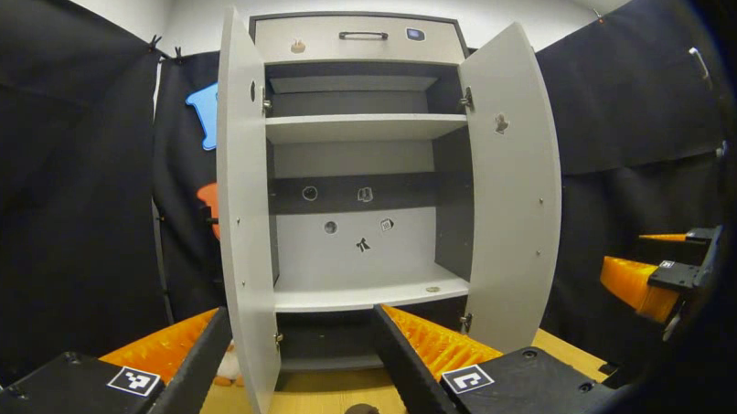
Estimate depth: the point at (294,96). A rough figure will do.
75 centimetres
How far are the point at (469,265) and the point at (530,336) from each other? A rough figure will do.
28 centimetres
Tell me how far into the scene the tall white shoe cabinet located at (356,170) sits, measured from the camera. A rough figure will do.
82 centimetres
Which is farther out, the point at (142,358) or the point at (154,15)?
The point at (154,15)
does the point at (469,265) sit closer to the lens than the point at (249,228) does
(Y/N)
N
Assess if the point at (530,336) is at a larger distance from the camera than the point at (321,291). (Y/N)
N
